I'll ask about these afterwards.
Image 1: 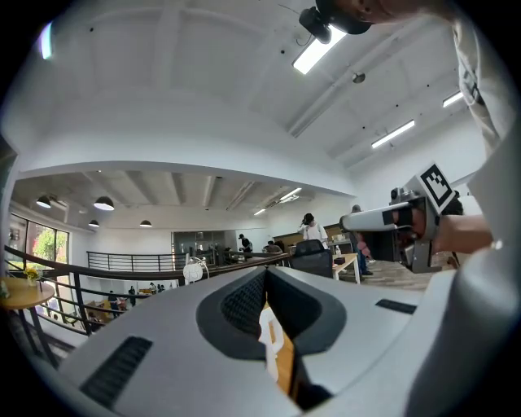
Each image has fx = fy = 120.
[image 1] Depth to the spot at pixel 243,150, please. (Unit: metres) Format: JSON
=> {"answer_m": 1.78}
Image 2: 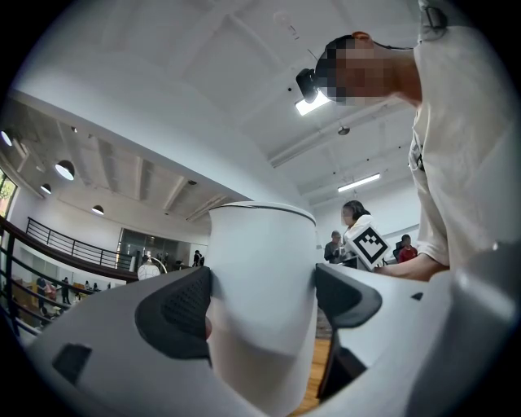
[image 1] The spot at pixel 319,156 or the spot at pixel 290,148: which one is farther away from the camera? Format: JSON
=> {"answer": "spot at pixel 319,156"}
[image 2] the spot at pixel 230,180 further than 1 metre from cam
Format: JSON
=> {"answer": true}
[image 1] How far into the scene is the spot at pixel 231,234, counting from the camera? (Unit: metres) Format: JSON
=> {"answer_m": 6.86}
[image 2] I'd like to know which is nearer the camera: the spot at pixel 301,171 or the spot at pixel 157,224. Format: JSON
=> {"answer": "spot at pixel 301,171"}
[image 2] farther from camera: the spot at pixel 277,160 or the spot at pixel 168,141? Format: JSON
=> {"answer": "spot at pixel 277,160"}
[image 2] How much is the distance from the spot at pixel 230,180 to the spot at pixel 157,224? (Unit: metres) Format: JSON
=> {"answer_m": 5.63}
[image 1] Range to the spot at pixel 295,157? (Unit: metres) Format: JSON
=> {"answer_m": 2.39}
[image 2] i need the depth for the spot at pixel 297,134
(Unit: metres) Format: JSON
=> {"answer_m": 2.50}
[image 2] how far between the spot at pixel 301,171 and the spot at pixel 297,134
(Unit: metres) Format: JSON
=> {"answer_m": 1.20}
